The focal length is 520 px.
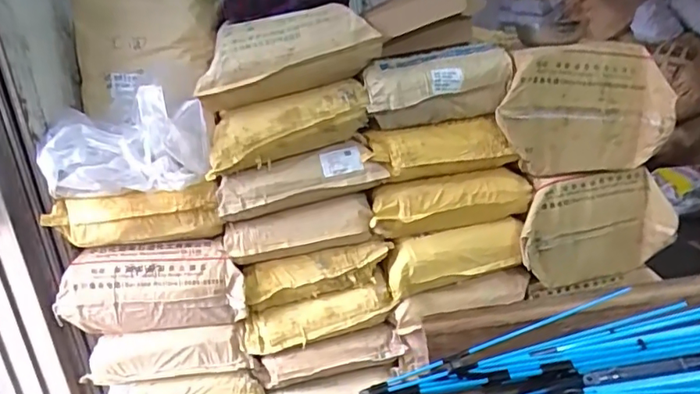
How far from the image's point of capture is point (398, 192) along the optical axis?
1.331 m

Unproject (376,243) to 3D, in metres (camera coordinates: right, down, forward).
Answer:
(0.069, 0.123, 1.371)

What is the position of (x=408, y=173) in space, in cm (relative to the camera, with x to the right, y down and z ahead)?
(14.8, -6.1, 131.7)

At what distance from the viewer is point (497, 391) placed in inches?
14.03

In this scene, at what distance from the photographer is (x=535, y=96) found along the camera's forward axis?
123.7cm

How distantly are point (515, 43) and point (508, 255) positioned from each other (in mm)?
702

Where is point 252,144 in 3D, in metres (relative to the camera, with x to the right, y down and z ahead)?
(-0.226, -0.123, 1.205)

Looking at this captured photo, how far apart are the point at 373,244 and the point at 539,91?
0.558 meters

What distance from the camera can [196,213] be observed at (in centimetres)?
125.9

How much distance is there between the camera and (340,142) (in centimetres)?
131.4

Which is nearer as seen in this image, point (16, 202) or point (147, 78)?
point (16, 202)

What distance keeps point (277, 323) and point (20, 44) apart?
90.0 centimetres

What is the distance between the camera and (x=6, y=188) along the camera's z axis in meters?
1.232

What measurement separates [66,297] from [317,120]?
753 mm

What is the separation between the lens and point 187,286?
1.317 m

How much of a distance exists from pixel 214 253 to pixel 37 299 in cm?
44.9

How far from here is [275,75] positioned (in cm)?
124.2

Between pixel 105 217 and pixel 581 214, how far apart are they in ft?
3.953

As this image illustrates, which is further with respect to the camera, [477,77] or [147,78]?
[147,78]

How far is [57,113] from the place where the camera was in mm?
1272
